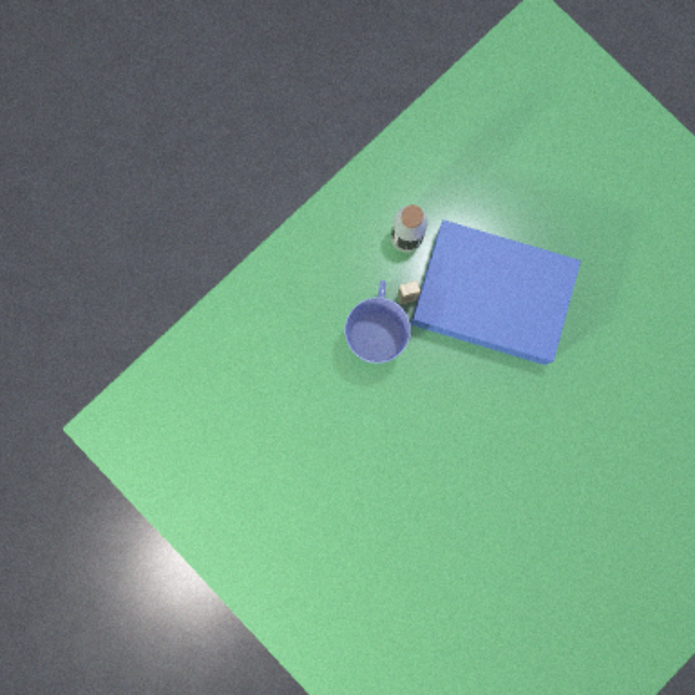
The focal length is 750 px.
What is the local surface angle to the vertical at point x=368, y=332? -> about 90°
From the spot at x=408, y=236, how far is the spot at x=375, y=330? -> about 15 cm
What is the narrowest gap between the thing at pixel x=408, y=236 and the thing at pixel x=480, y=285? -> about 2 cm
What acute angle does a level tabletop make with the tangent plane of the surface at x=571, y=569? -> about 0°
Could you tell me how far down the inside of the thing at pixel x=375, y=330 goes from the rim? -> about 8 cm
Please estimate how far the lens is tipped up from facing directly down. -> about 7°
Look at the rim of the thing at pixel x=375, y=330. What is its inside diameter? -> about 9 cm
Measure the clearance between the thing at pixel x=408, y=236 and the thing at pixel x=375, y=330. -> about 6 cm
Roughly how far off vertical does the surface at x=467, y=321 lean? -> about 90°
